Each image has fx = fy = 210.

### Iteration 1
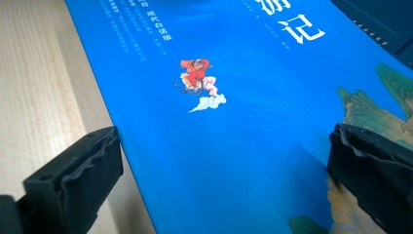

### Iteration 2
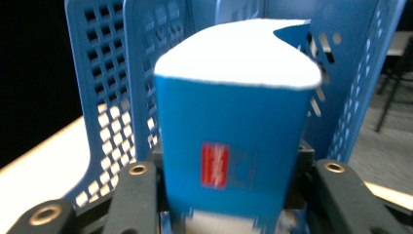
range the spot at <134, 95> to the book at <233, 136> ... 5.9 inches
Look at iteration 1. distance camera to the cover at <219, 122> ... 3.8 inches
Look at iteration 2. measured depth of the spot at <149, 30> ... 7.4 inches
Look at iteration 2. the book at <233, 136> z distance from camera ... 2.3 inches
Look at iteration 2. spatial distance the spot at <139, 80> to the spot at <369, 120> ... 66.3 inches
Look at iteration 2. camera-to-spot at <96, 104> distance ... 9.6 inches
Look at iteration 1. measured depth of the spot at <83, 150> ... 2.6 inches
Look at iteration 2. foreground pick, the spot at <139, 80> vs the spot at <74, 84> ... the spot at <139, 80>
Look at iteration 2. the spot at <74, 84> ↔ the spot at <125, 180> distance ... 53.9 inches
